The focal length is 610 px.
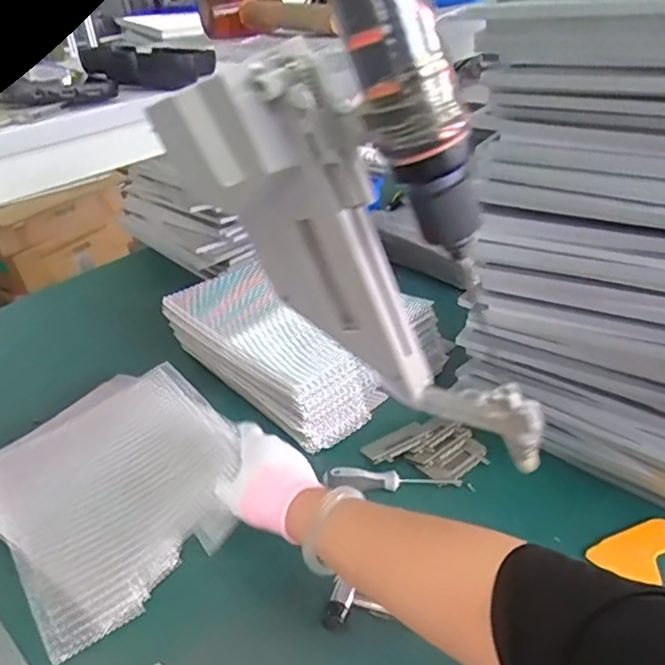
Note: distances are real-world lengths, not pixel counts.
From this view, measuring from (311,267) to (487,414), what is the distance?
116mm

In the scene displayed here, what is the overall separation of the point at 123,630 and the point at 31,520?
178 mm

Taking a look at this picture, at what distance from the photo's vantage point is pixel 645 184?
1.611ft

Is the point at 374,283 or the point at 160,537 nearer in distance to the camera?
the point at 374,283

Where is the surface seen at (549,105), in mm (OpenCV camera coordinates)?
(181, -189, 506)

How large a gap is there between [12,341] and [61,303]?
0.393 ft

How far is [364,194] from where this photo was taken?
27.1 centimetres

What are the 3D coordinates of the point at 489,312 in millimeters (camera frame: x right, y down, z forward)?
(165, -21, 638)

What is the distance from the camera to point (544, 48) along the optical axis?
0.481m

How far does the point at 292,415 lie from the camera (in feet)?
2.499

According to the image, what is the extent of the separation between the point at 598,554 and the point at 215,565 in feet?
1.296

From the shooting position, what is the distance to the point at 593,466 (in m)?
0.696

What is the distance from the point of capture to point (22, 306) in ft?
3.832

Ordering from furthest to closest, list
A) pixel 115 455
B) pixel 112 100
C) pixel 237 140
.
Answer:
1. pixel 115 455
2. pixel 112 100
3. pixel 237 140

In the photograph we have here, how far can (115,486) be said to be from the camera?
70.3 cm

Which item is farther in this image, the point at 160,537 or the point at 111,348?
the point at 111,348

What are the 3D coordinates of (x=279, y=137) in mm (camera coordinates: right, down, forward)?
(-23, -84, 261)

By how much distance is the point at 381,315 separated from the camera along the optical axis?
0.300m

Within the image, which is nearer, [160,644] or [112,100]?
[112,100]

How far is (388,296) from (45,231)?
7.611 feet

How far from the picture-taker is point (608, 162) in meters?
0.501

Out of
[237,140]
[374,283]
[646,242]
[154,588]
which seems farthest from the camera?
[154,588]

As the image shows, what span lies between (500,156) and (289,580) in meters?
0.463
